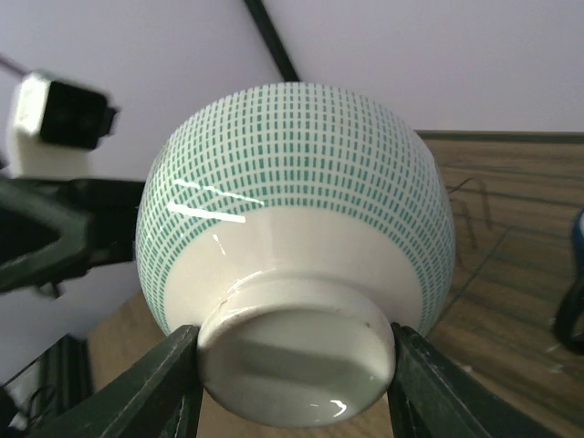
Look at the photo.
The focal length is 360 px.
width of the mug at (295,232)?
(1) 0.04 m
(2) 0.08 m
(2)
